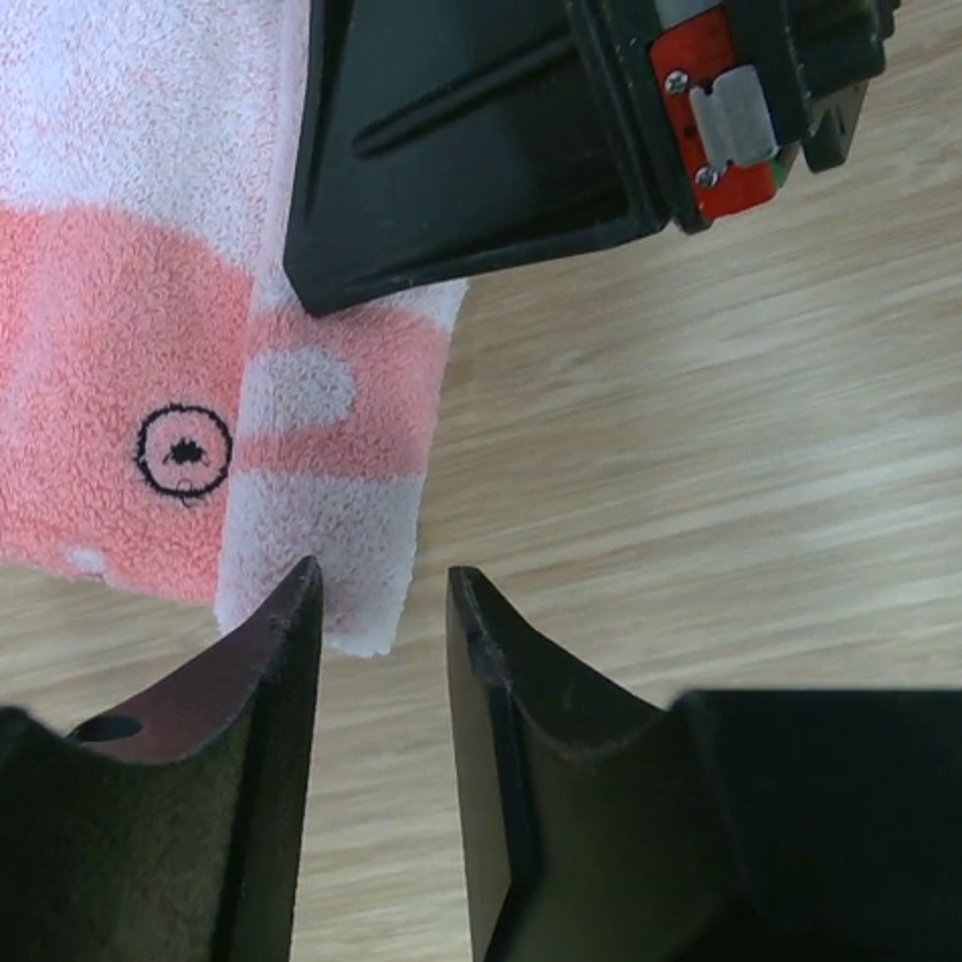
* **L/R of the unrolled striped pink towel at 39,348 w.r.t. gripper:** left
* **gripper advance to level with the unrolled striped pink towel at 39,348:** 48 millimetres
